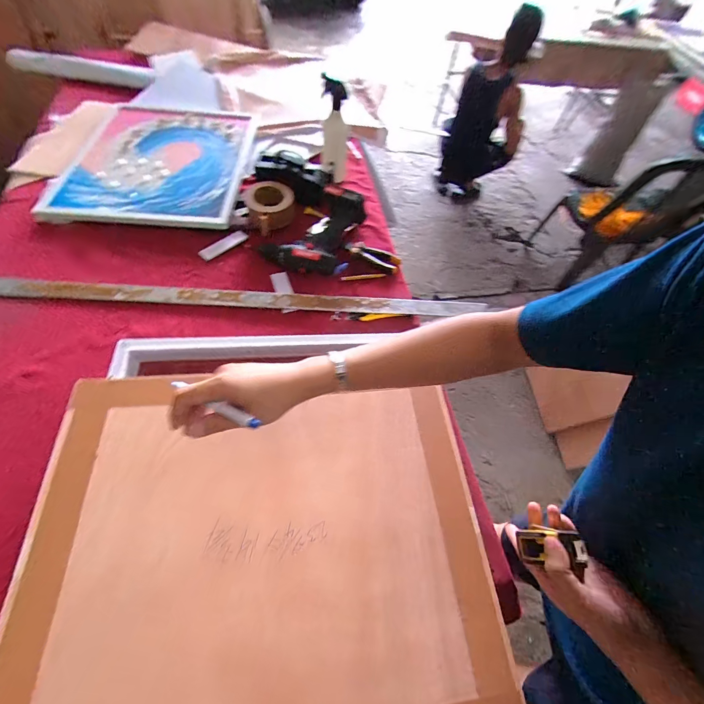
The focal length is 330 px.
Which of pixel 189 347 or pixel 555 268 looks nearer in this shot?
pixel 189 347

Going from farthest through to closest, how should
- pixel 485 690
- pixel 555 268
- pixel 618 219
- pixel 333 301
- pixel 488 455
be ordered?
pixel 555 268 > pixel 618 219 > pixel 488 455 > pixel 333 301 > pixel 485 690

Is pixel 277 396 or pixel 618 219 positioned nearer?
pixel 277 396

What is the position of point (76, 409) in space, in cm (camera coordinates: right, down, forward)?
(-41.5, 8.6, 50.0)

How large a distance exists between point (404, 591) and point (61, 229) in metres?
0.980

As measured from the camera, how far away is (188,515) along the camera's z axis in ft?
1.463

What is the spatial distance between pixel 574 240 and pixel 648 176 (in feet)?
2.220

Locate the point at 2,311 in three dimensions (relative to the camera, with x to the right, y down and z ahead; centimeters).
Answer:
(-65.7, -7.6, 62.2)

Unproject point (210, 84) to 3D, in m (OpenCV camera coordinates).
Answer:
(-0.465, -0.876, 1.086)

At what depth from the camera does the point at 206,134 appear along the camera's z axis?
0.923m

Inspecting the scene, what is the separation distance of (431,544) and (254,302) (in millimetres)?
538

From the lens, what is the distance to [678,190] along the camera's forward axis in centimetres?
142.0

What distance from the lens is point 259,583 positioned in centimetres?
42.2

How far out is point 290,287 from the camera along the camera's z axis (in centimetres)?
71.9

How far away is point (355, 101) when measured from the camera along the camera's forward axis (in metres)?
1.132

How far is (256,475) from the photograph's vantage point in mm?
486

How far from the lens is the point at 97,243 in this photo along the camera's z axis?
2.471 feet

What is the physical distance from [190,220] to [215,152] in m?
0.277

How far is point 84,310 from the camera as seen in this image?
63.9 cm

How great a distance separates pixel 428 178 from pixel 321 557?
7.954 ft

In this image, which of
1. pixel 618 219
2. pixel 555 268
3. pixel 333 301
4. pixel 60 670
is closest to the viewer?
pixel 60 670

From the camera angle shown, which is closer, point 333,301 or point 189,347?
point 189,347

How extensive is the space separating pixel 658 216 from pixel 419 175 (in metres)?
1.347
